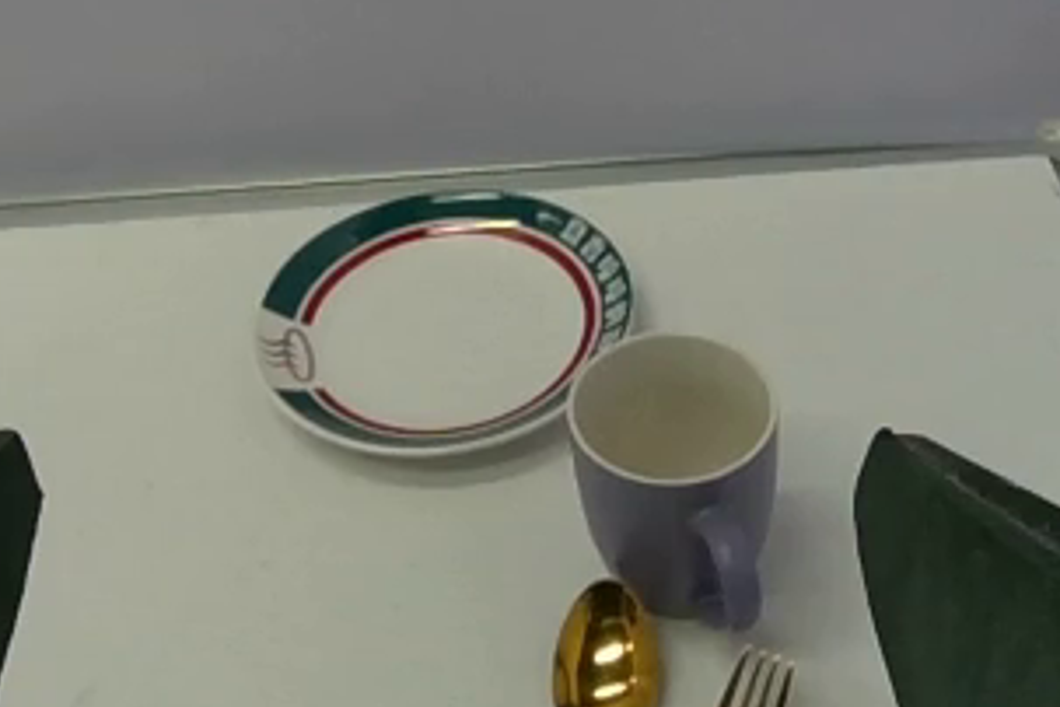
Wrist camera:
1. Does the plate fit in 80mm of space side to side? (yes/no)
no
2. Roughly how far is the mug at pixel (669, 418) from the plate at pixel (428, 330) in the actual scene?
193mm
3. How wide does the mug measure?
74mm
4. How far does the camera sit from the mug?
570mm
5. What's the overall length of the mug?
113mm
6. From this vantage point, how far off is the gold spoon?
536mm
